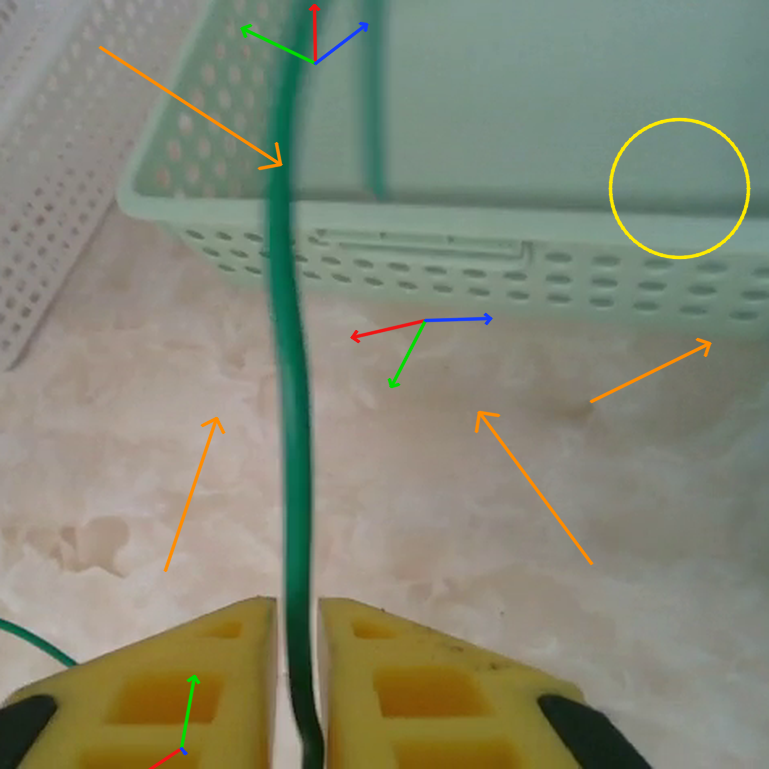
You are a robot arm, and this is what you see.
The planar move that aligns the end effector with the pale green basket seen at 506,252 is 0.067 m right and 0.023 m up.
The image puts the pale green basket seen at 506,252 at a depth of 0.203 m.
